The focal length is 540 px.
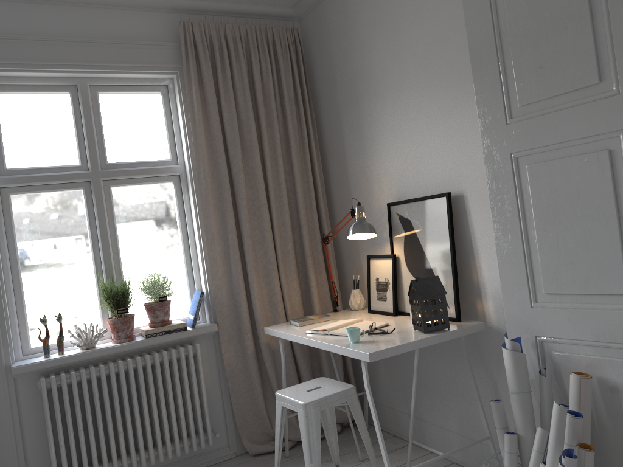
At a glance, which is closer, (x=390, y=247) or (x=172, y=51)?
(x=390, y=247)

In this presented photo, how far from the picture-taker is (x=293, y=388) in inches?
106

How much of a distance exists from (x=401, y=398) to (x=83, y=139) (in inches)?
93.8

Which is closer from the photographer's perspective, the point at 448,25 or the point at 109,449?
the point at 448,25

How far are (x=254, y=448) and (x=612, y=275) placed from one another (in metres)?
2.26

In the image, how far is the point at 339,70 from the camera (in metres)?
3.34

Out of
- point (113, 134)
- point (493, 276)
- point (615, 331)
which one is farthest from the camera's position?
point (113, 134)

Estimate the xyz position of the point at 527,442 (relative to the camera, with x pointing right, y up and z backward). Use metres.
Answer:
(0.80, -0.79, -2.00)

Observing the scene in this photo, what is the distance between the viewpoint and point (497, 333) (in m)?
2.45

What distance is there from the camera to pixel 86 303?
3.08 metres

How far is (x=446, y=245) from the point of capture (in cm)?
259

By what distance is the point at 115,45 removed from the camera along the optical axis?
3.10m

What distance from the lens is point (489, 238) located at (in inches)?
95.7

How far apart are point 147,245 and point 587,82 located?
8.08 feet

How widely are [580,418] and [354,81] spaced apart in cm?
216

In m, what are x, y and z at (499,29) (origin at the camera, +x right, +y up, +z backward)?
(0.73, 0.78, -2.09)

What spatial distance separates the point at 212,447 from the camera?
3240 millimetres

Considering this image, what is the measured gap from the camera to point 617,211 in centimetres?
181

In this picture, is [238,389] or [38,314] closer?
[38,314]

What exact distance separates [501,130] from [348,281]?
5.52 feet

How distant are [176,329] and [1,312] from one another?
89 centimetres

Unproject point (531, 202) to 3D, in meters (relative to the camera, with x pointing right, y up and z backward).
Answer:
(0.84, 0.11, -2.05)

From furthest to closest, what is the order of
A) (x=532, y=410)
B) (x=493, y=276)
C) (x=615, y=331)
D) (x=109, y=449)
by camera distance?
(x=109, y=449) → (x=493, y=276) → (x=532, y=410) → (x=615, y=331)
